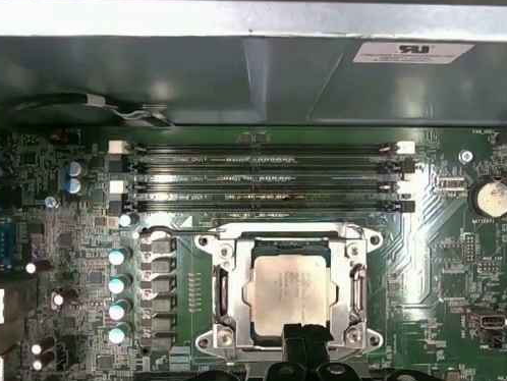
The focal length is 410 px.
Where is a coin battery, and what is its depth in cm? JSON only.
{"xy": [492, 197], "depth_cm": 22.1}
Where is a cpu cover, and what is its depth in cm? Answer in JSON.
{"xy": [354, 290], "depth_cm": 21.8}
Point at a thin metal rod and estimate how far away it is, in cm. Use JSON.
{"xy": [180, 232], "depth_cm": 22.0}
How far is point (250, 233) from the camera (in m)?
0.220
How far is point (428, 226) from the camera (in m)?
0.226
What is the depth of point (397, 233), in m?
0.225
